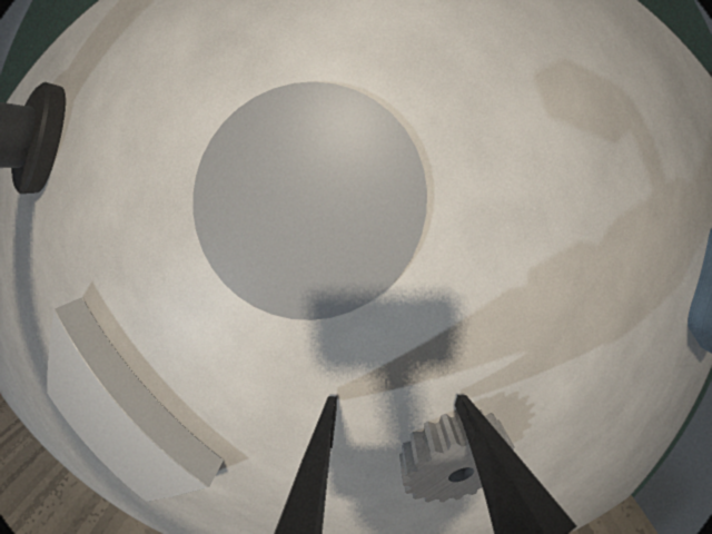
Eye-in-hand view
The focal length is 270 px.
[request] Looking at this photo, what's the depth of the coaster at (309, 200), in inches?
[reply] 3.7
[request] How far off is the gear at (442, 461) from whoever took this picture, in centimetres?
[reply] 9.9
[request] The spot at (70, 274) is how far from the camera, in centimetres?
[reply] 11.0
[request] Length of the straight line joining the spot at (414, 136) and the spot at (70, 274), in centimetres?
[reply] 22.6
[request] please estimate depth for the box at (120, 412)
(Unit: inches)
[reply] 3.9
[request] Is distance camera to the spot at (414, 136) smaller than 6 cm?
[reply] No
